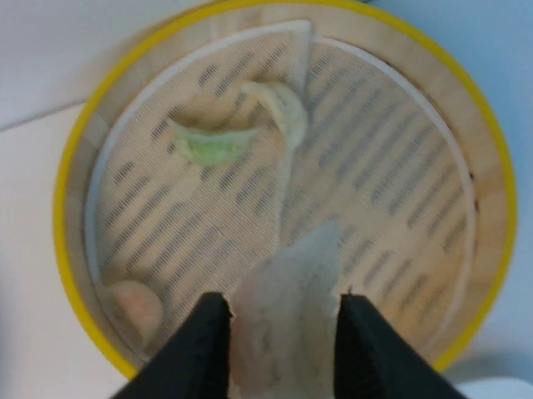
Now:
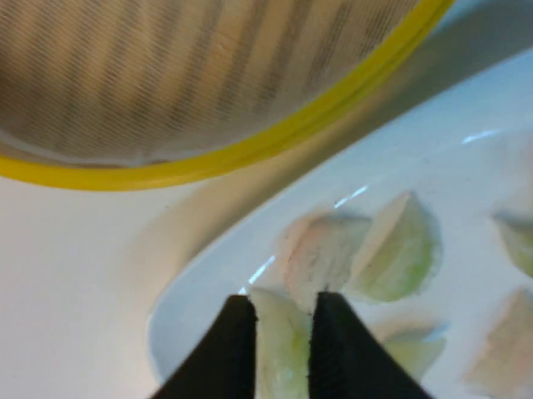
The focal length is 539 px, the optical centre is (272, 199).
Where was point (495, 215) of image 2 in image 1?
out of view
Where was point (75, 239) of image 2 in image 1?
out of view
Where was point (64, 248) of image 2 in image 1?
out of view
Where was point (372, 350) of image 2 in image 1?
on the gripper
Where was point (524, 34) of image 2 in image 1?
[462, 365]
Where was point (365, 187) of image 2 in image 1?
out of view
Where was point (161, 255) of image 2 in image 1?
out of view
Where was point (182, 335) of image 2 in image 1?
out of view
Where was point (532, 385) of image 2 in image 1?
out of view
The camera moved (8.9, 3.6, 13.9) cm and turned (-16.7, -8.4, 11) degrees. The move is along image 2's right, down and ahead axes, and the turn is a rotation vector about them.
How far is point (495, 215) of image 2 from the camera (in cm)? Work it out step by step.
In image 1: out of view, so can't triangulate
Estimated depth ≈ 20.7 cm
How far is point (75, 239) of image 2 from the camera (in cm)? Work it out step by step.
In image 1: out of view, so can't triangulate
Estimated depth ≈ 23.2 cm
